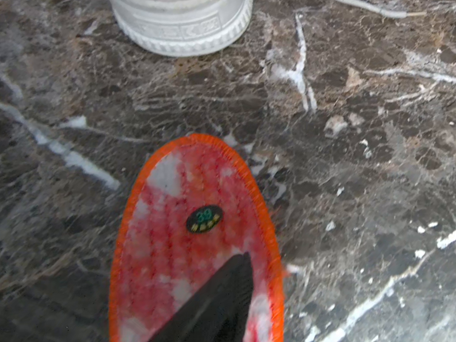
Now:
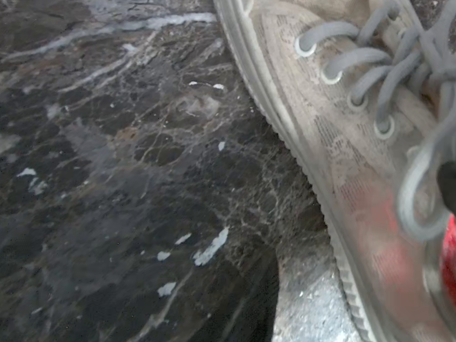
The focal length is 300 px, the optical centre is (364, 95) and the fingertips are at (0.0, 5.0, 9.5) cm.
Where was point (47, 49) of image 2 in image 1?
[383, 73]
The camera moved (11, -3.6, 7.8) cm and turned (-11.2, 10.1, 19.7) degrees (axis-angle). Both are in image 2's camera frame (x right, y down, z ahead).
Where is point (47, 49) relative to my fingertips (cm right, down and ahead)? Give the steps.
Same point in image 1: (383, 73)
Lens distortion: small
Without the rotation = (383, 73) rotated by (11.2, -10.1, -19.7) degrees = (311, 17)
Parallax in x = 311 - 47 = 264 px
Pixels from centre = 311 - 364 = -53 px
Depth = (focal length * move right - pixels from centre * move ahead) / parallax = (300 * 11 - (-53) * 7.8) / 264 = (3300 - (-413.4)) / 264 = 3713.4 / 264 = 14.1 cm
Right of the camera = (x - centre x) * depth / focal length = (47 - 364) * 14.1 / 300 = -14.9 cm
Down from the camera = (y - centre y) * depth / focal length = (49 - 95) * 14.1 / 300 = -2.2 cm
From the fingertips = (right, down, depth) - fingertips = (-14.9, -2.2, 14.1) - (0.0, 5.0, 9.5) = (-14.9, -7.2, 4.6) cm
Is that point where the fingertips would close? no
